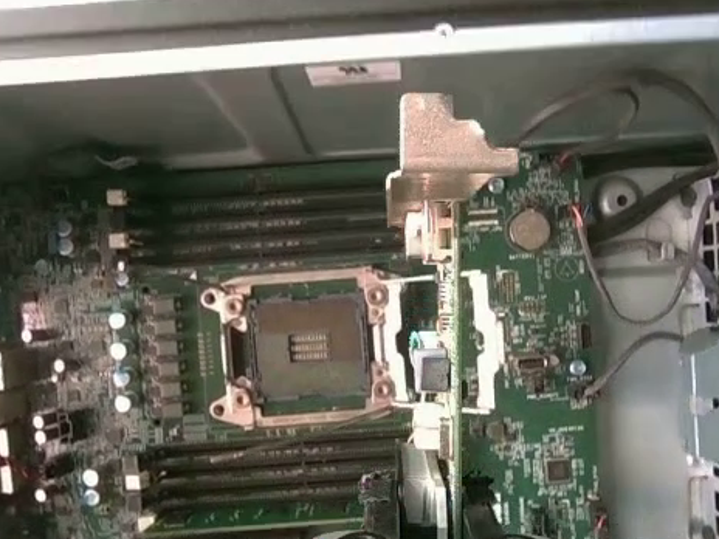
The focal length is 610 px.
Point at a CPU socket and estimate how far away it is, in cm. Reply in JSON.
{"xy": [310, 357], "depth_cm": 30.4}
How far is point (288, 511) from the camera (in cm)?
29.3
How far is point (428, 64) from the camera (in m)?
0.191
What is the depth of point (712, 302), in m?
0.297
